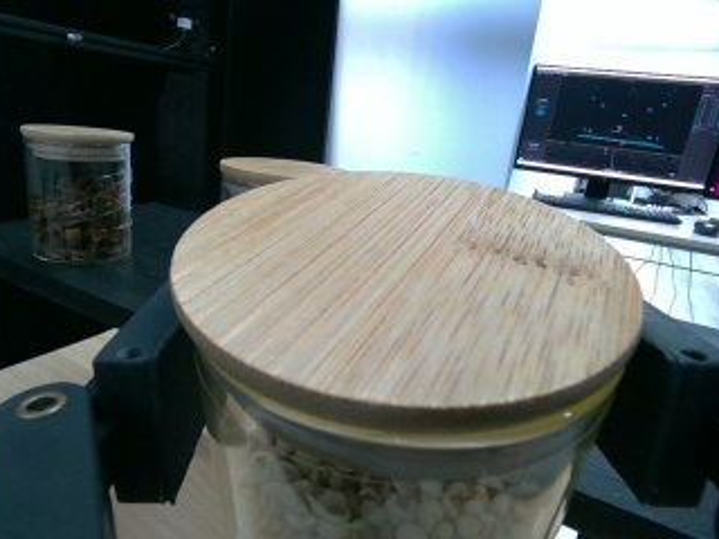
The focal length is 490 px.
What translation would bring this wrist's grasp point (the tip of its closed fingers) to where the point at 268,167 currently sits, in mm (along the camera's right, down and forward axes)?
(-50, -57, 130)

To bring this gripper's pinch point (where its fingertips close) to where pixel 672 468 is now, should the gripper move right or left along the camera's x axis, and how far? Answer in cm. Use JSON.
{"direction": "right", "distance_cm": 4.1}

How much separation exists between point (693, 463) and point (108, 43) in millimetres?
1415

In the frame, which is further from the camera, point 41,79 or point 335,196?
point 41,79

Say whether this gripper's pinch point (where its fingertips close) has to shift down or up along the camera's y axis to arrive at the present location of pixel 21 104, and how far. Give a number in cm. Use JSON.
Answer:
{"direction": "up", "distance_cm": 40.3}

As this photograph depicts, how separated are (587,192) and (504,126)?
39.8 centimetres

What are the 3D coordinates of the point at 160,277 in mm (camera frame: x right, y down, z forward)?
(-129, 5, 312)

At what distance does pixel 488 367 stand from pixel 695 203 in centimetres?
198.7

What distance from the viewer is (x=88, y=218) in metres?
0.313

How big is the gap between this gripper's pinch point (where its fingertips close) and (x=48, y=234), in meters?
0.290

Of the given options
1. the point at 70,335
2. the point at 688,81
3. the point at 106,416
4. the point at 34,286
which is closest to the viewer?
the point at 106,416

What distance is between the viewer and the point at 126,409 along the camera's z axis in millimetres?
68

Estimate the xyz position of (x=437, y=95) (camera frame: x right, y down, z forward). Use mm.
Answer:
(282, -635, 1788)

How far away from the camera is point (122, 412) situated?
68 millimetres

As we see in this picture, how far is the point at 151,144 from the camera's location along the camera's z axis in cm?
149.7

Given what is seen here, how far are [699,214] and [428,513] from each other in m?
1.997

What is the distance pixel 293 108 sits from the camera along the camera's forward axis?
169.7 cm

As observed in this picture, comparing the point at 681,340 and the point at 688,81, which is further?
the point at 688,81

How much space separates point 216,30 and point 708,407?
5.470 feet

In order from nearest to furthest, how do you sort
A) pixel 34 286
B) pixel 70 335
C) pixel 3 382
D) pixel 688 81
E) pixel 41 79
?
pixel 34 286 < pixel 3 382 < pixel 41 79 < pixel 70 335 < pixel 688 81

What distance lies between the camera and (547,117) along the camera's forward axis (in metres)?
1.723

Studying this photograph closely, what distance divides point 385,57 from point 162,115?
83.6cm

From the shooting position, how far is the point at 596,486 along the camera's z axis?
0.566ft

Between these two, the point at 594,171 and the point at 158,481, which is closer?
the point at 158,481

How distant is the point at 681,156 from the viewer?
5.360 ft

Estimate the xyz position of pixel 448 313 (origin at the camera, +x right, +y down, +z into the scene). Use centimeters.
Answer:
(1.2, 0.6, 6.5)

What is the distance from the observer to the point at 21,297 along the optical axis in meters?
1.258
